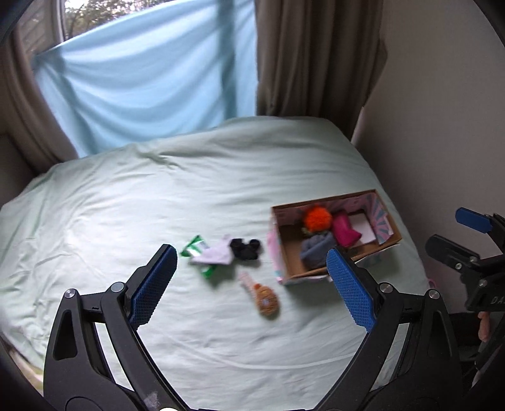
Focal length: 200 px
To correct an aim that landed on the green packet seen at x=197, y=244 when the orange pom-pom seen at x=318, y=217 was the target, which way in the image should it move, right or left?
right
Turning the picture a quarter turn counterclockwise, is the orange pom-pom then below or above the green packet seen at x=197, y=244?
above
